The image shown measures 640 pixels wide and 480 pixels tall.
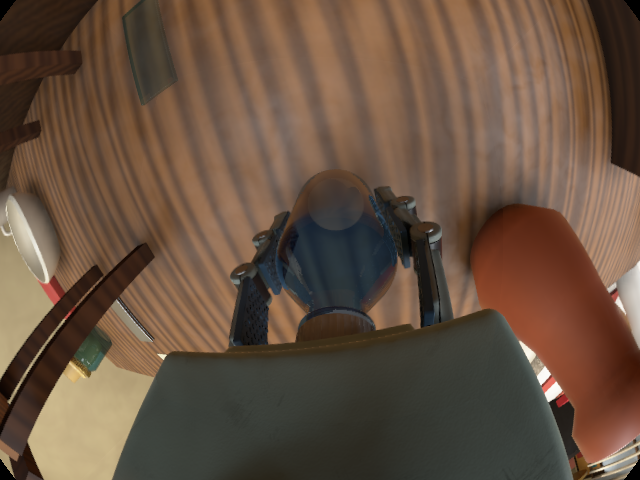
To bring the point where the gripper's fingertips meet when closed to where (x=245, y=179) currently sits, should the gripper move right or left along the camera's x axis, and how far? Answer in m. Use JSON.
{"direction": "left", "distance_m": 0.080}

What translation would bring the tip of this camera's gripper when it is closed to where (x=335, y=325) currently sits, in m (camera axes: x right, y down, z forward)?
(-0.006, 0.041, -0.095)

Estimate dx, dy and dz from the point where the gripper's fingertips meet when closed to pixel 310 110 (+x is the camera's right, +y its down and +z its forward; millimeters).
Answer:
(-19, -94, 2)

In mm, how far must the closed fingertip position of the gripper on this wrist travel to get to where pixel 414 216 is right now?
59

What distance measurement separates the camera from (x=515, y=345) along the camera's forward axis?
0.099 feet

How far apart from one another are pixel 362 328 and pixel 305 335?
0.065 ft

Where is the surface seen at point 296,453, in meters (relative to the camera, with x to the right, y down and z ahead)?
(-0.004, 0.035, 0.027)

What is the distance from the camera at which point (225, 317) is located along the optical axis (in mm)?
303

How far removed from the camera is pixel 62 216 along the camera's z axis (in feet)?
0.775

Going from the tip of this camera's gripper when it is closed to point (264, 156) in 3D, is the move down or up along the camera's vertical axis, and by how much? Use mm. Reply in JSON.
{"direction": "up", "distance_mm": 61}

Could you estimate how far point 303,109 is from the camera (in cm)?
17.1

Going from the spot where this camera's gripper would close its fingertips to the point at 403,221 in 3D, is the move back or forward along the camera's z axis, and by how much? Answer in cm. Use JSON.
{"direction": "back", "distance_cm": 5.0}

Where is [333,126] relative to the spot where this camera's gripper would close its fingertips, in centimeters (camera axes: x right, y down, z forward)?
(0.0, -8.2, 0.8)

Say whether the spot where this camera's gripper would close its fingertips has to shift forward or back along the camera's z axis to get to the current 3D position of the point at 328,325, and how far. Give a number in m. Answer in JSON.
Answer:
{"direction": "back", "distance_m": 0.095}

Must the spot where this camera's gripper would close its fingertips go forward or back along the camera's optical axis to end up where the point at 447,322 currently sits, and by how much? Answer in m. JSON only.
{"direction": "back", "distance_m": 0.128}

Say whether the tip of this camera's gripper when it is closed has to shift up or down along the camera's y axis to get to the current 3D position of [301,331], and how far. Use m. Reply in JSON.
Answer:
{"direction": "down", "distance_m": 0.045}

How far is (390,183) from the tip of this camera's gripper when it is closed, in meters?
0.071

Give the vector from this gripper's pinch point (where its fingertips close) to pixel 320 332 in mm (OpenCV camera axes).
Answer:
(-11, 43, -96)
